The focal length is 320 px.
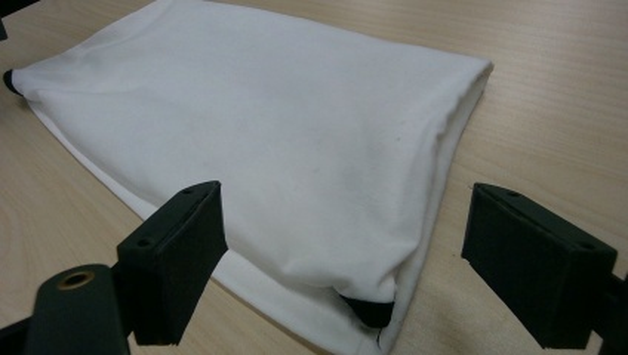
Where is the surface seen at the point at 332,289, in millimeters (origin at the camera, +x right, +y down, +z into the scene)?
(8, 46, 133)

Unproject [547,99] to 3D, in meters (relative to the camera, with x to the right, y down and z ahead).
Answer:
(0.131, -0.044, 0.179)

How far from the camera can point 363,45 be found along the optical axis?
0.749 feet

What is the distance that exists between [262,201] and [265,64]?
12.4 centimetres

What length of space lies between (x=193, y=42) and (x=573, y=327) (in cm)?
30.2

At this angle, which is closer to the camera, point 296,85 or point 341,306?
point 341,306

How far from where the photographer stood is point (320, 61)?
230 mm

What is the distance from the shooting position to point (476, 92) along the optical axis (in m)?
0.19

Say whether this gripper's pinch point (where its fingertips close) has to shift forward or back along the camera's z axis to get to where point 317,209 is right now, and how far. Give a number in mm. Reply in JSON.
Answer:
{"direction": "forward", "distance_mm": 41}

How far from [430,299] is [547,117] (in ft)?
0.40

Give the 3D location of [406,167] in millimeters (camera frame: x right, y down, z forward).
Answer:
(45, -5, 157)

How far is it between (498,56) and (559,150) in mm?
83

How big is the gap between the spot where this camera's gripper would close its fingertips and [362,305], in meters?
0.04

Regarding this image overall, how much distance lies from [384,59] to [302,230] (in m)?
0.13

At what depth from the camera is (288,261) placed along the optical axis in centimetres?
13.8

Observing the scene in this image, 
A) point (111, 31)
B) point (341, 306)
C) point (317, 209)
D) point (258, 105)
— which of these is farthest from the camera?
point (111, 31)

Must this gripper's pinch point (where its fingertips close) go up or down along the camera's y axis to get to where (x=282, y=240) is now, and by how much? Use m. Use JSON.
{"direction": "down", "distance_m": 0.022}

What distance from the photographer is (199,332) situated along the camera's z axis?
0.13 metres

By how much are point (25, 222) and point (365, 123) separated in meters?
0.20

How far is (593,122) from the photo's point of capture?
165 mm

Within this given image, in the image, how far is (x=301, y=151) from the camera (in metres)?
0.18

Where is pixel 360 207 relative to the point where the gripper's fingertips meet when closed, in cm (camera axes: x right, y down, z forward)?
(1.3, 0.7, 3.7)

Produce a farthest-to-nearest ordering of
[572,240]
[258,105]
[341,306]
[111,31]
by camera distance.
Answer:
[111,31] → [258,105] → [341,306] → [572,240]

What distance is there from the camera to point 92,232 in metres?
0.17

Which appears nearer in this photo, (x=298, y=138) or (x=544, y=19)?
(x=298, y=138)

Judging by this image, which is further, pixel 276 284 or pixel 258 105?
pixel 258 105

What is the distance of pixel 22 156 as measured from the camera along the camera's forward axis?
0.22m
